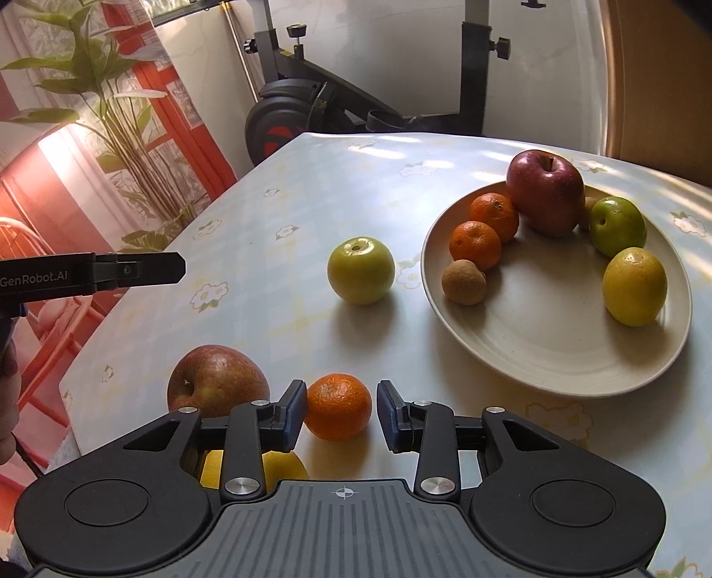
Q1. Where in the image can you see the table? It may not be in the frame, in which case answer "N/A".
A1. (285, 187)

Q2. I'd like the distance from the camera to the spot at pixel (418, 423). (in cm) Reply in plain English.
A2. About 9.6cm.

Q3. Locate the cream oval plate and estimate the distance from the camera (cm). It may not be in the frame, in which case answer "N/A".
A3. (556, 356), 16.3cm

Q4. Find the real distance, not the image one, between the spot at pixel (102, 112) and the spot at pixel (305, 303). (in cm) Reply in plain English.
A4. Around 69.7cm, point to point.

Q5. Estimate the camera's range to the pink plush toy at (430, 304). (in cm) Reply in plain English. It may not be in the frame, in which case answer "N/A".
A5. N/A

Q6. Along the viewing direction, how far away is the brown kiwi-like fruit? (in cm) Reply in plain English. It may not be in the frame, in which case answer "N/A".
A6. About 19.3cm from the camera.

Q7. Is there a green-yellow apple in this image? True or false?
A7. True.

